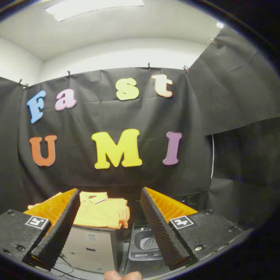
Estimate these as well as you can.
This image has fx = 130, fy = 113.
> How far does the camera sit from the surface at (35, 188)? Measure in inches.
29.8 in, roughly.
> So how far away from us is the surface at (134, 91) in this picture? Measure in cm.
Approximately 92.7 cm.
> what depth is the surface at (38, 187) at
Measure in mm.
The surface at (38, 187) sits about 762 mm away.
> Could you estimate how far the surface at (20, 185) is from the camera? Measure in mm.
About 661 mm.
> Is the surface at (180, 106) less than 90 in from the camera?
yes
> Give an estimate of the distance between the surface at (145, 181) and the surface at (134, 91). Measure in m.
I get 0.780 m.
